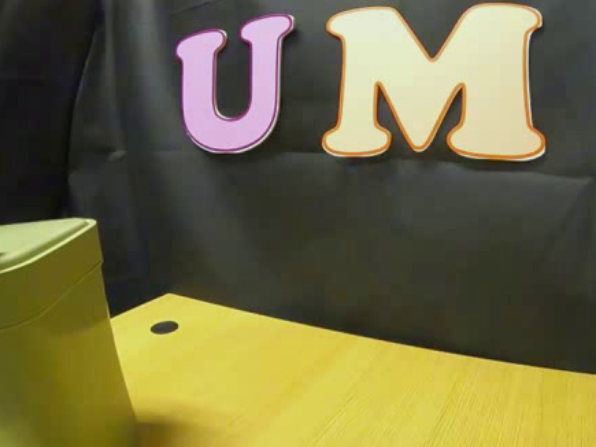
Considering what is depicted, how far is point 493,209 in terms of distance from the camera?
633mm

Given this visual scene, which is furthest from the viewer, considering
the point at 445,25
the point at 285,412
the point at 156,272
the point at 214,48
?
the point at 156,272

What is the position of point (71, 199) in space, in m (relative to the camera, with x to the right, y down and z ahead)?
(-0.609, -0.104, 1.112)

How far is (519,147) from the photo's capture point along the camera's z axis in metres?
0.600

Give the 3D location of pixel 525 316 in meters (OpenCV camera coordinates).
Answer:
(0.355, 0.154, 0.627)

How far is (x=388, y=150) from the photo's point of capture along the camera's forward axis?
701mm

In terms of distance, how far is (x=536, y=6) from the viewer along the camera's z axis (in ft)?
1.838

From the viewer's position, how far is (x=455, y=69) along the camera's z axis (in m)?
0.632

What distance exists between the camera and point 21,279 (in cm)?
28.2

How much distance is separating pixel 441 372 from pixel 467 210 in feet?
0.931

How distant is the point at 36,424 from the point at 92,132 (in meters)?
0.902

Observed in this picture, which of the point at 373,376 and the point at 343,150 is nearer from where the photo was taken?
the point at 373,376

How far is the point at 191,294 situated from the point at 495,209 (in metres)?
0.650

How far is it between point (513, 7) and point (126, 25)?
823 mm

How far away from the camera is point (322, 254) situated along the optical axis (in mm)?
786

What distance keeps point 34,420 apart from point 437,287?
60.7cm

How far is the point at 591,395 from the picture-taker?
0.503 meters

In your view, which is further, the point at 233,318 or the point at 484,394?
the point at 233,318

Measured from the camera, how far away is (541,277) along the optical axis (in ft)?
1.994

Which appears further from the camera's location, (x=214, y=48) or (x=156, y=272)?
(x=156, y=272)

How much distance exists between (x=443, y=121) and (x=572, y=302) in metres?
0.373

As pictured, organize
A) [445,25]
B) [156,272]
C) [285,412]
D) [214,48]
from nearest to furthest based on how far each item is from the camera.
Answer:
1. [285,412]
2. [445,25]
3. [214,48]
4. [156,272]

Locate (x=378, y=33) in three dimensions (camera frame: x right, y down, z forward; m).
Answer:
(0.115, -0.363, 0.683)
